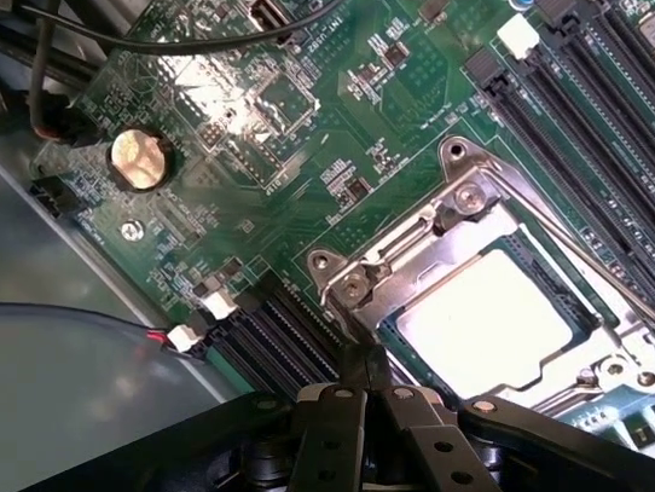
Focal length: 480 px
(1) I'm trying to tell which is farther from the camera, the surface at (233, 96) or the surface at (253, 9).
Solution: surface at (233, 96)
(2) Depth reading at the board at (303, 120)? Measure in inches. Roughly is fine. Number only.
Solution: 6
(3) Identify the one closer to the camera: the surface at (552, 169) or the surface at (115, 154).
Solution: surface at (552, 169)
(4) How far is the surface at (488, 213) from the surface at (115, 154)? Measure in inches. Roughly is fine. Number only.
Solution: 5
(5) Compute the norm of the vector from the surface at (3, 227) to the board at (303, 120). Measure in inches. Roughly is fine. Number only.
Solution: 4
